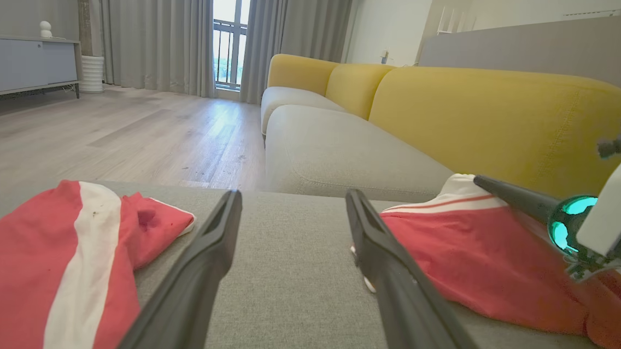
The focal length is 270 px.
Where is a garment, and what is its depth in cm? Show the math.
Position in the image: (492, 266)
Edges: (490, 317), (542, 239)
Size in pixels = √((542 - 490)² + (317 - 239)²) = 94 px
Real size ≈ 8.7 cm
Distance from the camera = focal length · real size / size in pixels = 270 · 8.7 / 94 = 25.0 cm
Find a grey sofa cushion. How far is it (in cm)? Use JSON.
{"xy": [332, 154], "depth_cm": 74.0}
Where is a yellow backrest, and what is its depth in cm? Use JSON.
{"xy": [509, 125], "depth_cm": 72.2}
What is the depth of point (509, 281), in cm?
24.1
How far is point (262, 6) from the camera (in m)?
3.189
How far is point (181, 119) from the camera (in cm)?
224.3
